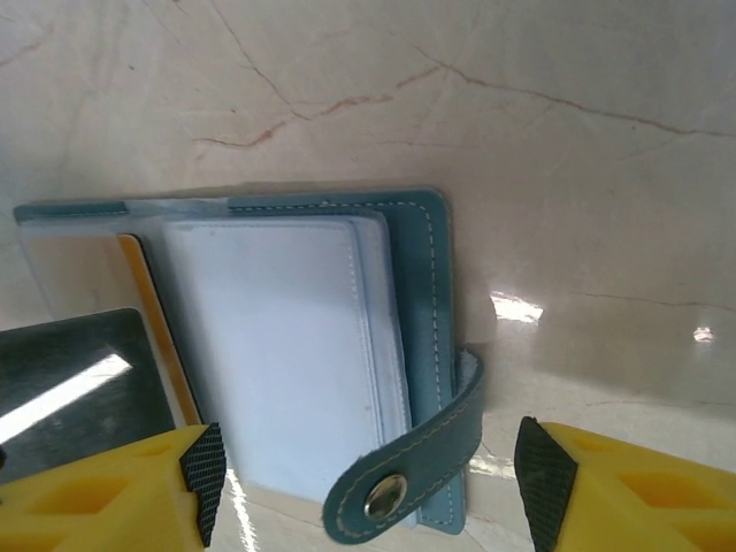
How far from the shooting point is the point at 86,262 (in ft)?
0.472

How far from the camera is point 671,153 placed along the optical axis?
0.261 ft

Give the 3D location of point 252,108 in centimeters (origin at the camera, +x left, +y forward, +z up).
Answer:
(2.7, 11.0, 4.1)

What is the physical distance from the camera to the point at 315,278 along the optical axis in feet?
0.369

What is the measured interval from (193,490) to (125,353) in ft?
0.229

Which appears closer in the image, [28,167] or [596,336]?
[596,336]

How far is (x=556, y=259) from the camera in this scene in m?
0.095

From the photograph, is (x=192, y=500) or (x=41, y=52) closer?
(x=192, y=500)

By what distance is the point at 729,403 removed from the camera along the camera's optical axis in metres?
0.093

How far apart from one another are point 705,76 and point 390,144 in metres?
0.057

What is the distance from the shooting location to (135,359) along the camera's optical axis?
13.6cm

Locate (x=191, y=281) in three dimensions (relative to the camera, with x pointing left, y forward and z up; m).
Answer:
(0.049, 0.130, -0.001)

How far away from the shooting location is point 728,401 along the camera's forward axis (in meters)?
0.093

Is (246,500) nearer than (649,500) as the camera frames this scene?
No

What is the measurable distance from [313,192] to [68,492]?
0.077m

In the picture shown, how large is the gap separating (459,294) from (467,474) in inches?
2.27

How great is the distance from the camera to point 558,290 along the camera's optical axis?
0.320 feet
